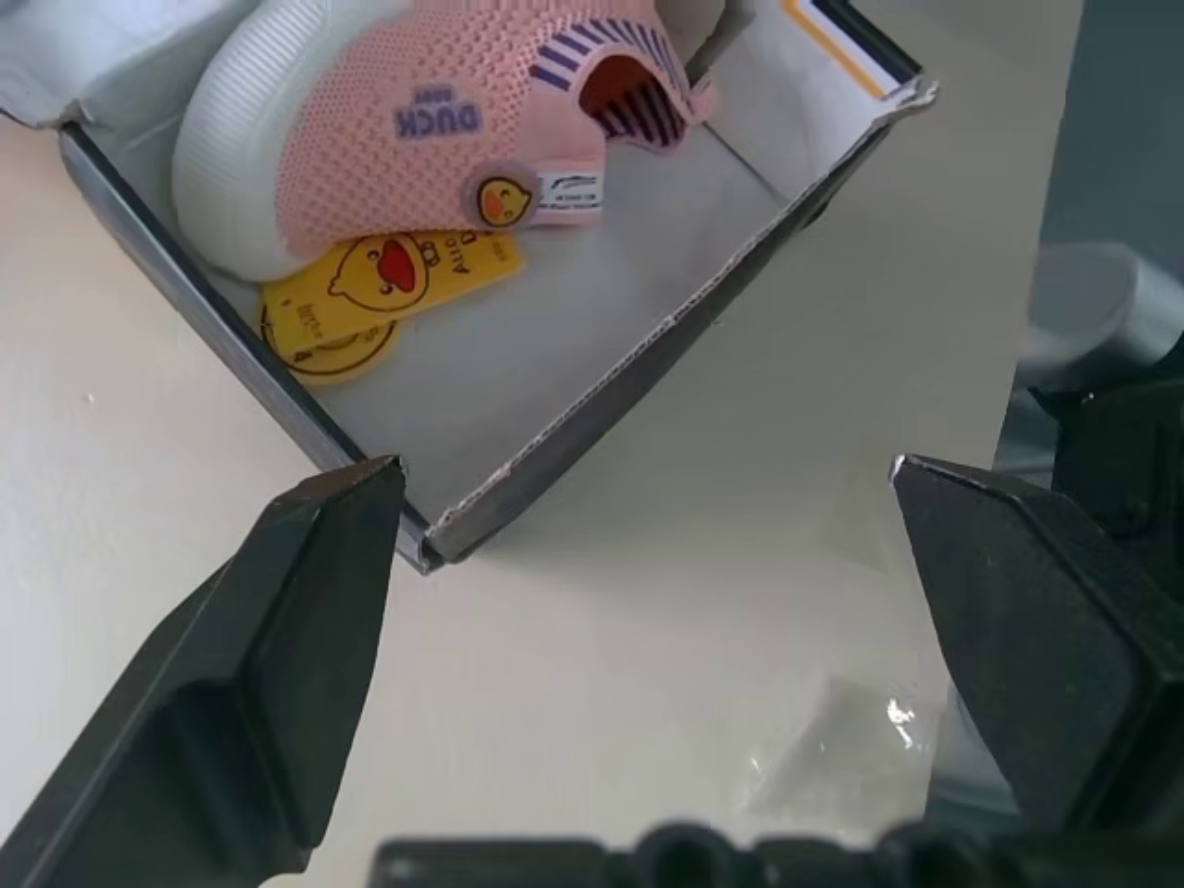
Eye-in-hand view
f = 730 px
Query: What is the longest dimension of the yellow duck tag at (x=372, y=282)?
Result: 7.4 cm.
Query: how wide would u say the yellow duck tag at (x=372, y=282) is
Result: 2.6 cm.
Query: Please report the distance between the lens and the yellow duck tag at (x=372, y=282).
Result: 21.6 cm.
